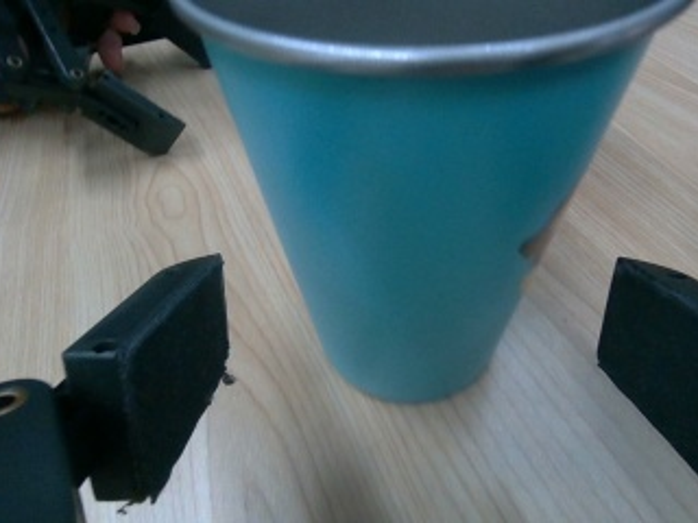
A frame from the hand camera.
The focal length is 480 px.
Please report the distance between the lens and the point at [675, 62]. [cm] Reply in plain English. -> The point at [675, 62] has a depth from the camera of 27.6 centimetres.
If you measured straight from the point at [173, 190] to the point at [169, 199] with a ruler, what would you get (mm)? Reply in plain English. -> Going straight from the point at [173, 190] to the point at [169, 199] covers 6 millimetres.
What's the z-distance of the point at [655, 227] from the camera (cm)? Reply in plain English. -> The camera is separated from the point at [655, 227] by 18.7 centimetres.
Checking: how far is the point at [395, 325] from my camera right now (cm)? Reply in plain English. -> From where the picture was taken, the point at [395, 325] is about 10.8 centimetres away.
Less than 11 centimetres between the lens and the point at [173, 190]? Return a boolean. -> False
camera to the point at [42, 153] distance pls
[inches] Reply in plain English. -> Measured from the camera, the point at [42, 153] is 9.8 inches away.
